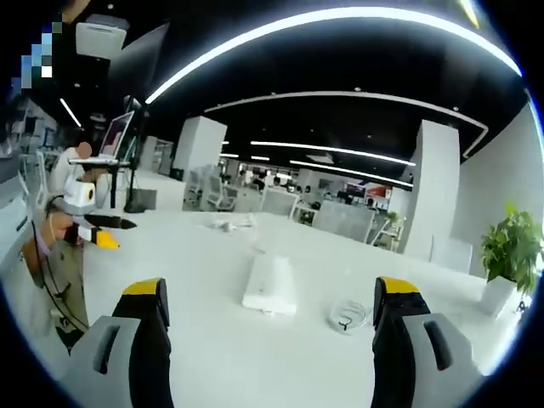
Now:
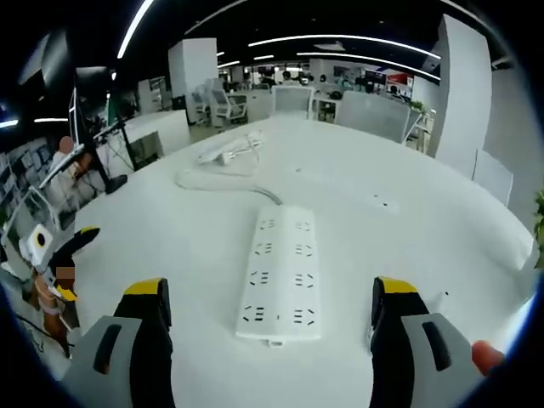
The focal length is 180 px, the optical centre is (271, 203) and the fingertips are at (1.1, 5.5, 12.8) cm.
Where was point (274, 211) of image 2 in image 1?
[267, 258]
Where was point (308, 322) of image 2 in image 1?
[290, 303]
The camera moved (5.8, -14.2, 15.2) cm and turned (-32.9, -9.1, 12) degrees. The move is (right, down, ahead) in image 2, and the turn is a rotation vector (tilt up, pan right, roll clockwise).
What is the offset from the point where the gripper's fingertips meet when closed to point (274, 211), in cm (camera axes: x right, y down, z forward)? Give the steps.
In image 1: (267, 258)
Lens distortion: small
Corrected for the turn = (267, 258) rotated by (32.9, 9.1, -12) degrees = (297, 149)
Shift in y = 149 - 211 = -62 px
Pixels from centre = 149 - 203 = -54 px
Depth = (focal length * move down - pixels from centre * move ahead) / shift = (180 * (-14.2) - (-54) * 15.2) / (-62) = (-2556 - (-820.8)) / (-62) = -1735.2 / (-62) = 28.0 cm
Right of the camera = (x - centre x) * depth / focal length = (274 - 271) * 28.0 / 180 = 0.5 cm
Down from the camera = (y - centre y) * depth / focal length = (211 - 203) * 28.0 / 180 = 1.2 cm
From the fingertips = (right, down, depth) - fingertips = (0.5, 1.2, 28.0) - (1.1, 5.5, 12.8) = (-0.6, -4.3, 15.2) cm
Is that point where the fingertips would close? no
